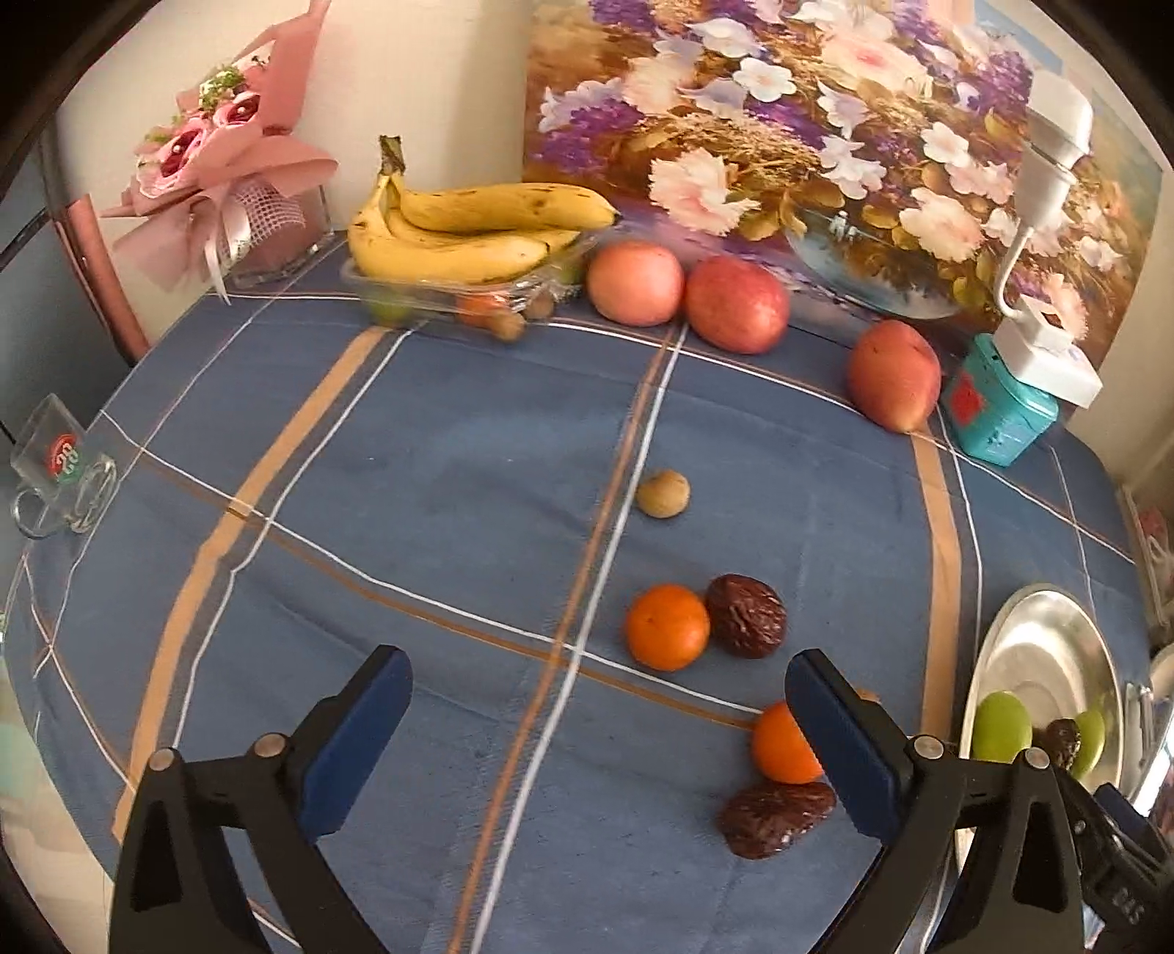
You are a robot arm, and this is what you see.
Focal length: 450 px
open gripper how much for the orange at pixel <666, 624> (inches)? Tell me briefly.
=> 1.4 inches or so.
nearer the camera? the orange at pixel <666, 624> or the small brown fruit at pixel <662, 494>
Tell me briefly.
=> The orange is nearer the lens.
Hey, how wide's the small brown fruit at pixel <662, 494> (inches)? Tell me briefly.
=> About 1.1 inches.
